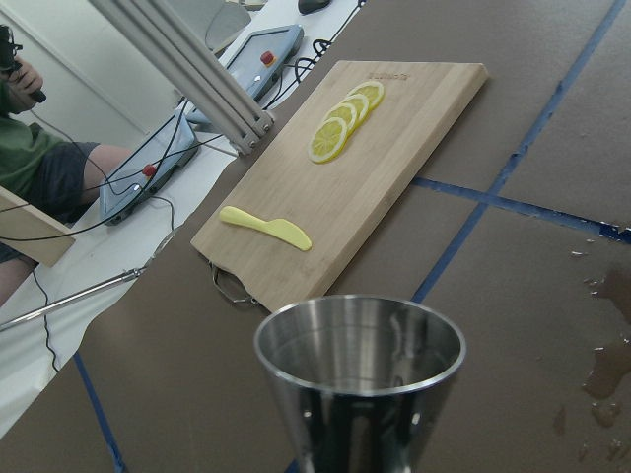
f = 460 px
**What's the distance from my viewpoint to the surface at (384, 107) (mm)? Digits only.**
518

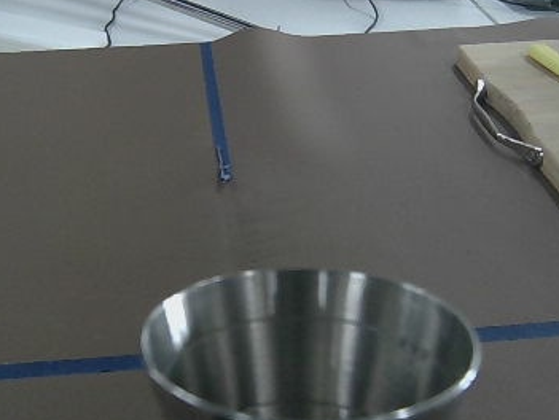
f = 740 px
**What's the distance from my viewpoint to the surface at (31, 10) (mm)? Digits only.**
1045

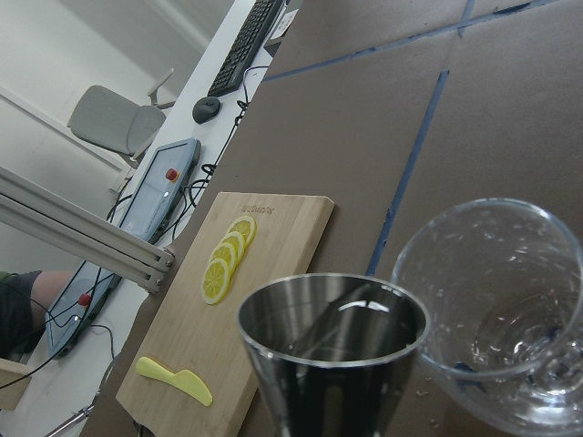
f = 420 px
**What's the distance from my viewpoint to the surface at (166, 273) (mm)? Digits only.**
671

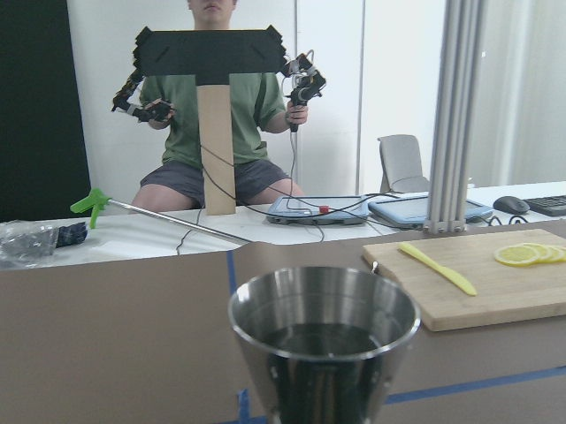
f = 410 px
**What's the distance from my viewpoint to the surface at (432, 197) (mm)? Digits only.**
728

